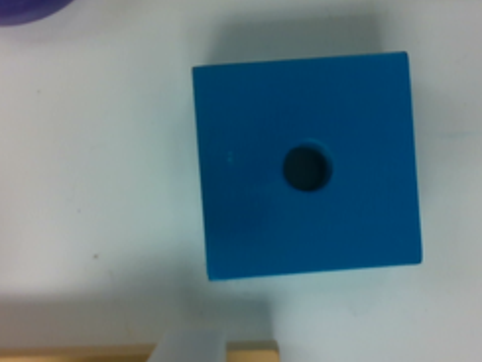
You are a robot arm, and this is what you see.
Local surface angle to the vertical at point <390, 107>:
89°
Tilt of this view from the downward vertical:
1°
